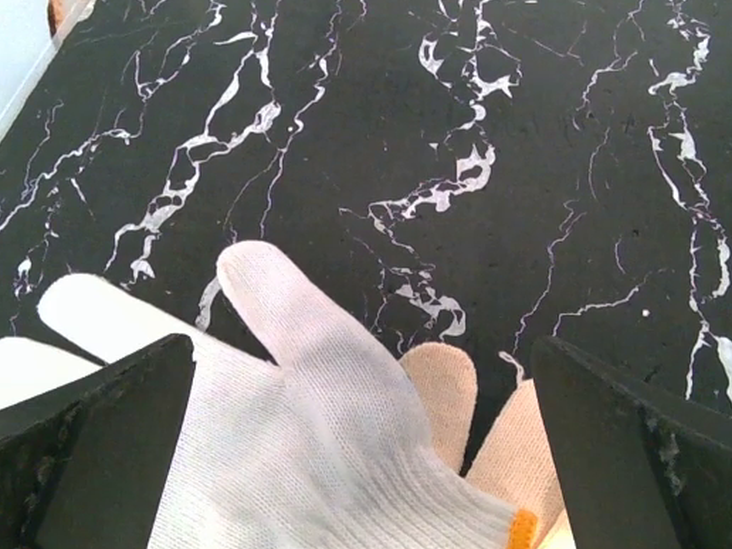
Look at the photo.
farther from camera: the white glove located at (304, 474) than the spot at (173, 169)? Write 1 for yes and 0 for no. 0
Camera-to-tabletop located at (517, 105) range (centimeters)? approx. 26.3 cm
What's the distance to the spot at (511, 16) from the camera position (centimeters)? approx. 29.2 cm
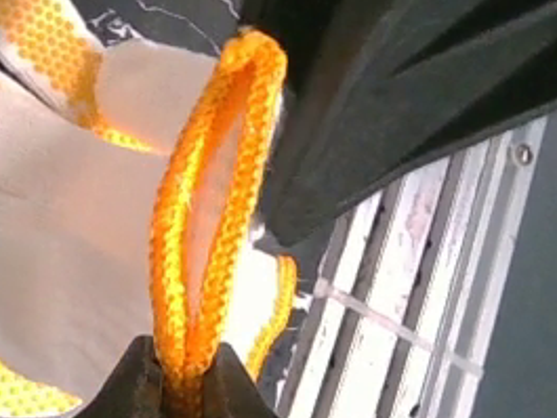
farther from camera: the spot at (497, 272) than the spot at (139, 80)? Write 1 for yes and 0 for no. 1
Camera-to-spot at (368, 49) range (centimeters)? approx. 13.6 cm
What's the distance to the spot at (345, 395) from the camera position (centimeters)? approx. 32.8 cm
